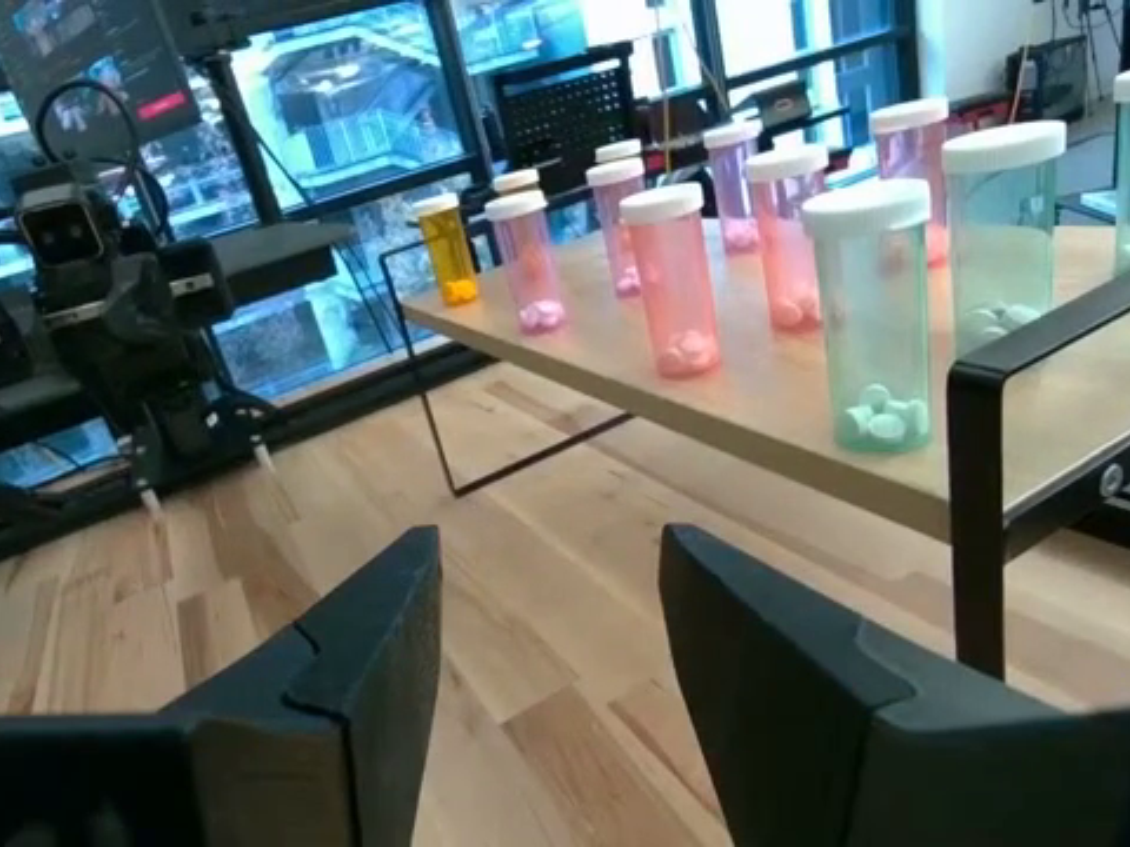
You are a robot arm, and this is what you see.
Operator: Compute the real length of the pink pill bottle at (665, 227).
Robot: 63 millimetres.
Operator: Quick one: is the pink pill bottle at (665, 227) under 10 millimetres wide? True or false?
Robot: False.
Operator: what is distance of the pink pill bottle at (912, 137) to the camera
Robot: 282 millimetres.
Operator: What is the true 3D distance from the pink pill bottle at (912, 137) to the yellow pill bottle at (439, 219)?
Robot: 238 millimetres.
